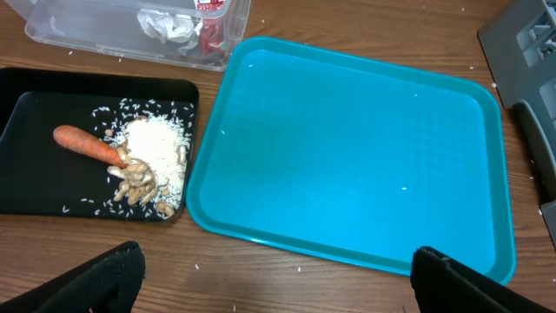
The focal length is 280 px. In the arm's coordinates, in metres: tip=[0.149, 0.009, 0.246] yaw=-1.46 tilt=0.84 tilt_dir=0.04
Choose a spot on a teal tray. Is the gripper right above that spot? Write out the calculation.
Teal tray: pixel (348, 174)
Going straight down, the gripper lands at: (259, 266)
Error right in the picture: about 0.116 m
Error up in the picture: about 0.116 m
Picture right, in the arm's axes = (cos(yaw), sin(yaw)) = (cos(-1.46), sin(-1.46)) = (0.111, -0.994)
Picture up, in the arm's axes = (-sin(yaw), cos(yaw)) = (0.994, 0.111)
Move = error right * picture right + error up * picture up = 0.116 * (0.111, -0.994) + 0.116 * (0.994, 0.111) = (0.128, -0.102) m
Target = tip + move = (0.149, 0.009) + (0.128, -0.102) = (0.277, -0.093) m
Distance to move = sqrt(0.128^2 + (-0.102)^2) = 0.164 m
Lined up (within 0.02 m)? 0.164 >= 0.02, so no
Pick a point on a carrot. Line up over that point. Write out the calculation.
Carrot: pixel (72, 137)
Going straight down, the gripper lands at: (259, 266)
Error right in the picture: about -0.234 m
Error up in the picture: about 0.142 m
Picture right, in the arm's axes = (cos(yaw), sin(yaw)) = (cos(-1.46), sin(-1.46)) = (0.111, -0.994)
Picture up, in the arm's axes = (-sin(yaw), cos(yaw)) = (0.994, 0.111)
Move = error right * picture right + error up * picture up = -0.234 * (0.111, -0.994) + 0.142 * (0.994, 0.111) = (0.115, 0.248) m
Target = tip + move = (0.149, 0.009) + (0.115, 0.248) = (0.264, 0.257) m
Distance to move = sqrt(0.115^2 + 0.248^2) = 0.273 m
Already lined up (within 0.02 m)? 0.273 >= 0.02, so no
